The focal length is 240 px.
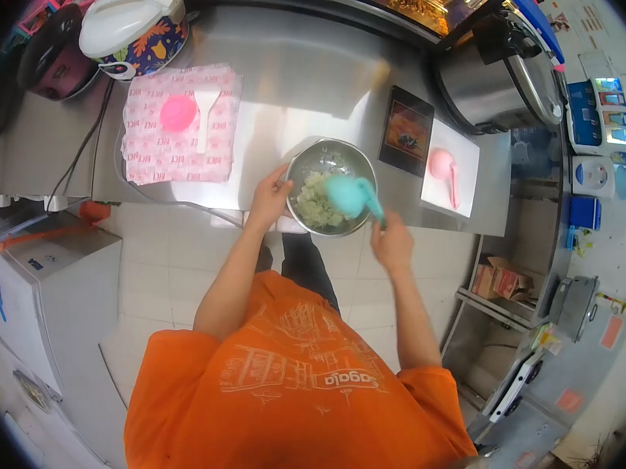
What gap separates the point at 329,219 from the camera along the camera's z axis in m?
0.545

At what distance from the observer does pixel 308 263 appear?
818 millimetres

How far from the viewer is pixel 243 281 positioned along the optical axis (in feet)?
1.283

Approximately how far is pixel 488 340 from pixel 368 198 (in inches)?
98.47

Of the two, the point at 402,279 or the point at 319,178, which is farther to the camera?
the point at 319,178

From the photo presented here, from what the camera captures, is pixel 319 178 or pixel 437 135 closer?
pixel 319 178

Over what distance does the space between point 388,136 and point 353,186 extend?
268mm

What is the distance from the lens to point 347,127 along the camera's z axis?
47.16 inches

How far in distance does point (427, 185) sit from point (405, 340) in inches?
18.22

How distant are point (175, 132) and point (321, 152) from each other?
1.173 ft

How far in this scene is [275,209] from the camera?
17.24 inches

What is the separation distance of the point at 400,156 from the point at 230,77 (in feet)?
2.437

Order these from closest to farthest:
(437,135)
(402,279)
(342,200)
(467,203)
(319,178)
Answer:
(402,279) < (342,200) < (319,178) < (437,135) < (467,203)

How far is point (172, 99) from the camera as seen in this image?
1.336 feet

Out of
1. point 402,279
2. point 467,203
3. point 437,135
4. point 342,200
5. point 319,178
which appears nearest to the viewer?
point 402,279

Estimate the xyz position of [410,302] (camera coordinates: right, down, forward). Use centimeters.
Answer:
(16.9, 12.0, 38.0)

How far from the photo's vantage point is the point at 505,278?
4.396 ft

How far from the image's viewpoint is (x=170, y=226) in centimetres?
121.0

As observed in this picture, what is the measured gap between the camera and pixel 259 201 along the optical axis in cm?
42.6

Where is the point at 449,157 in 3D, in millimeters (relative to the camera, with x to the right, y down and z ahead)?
(417, -238, 623)

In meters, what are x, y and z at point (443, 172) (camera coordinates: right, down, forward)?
(0.391, -0.188, 0.628)

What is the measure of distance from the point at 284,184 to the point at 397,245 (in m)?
0.246

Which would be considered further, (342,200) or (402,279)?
(342,200)
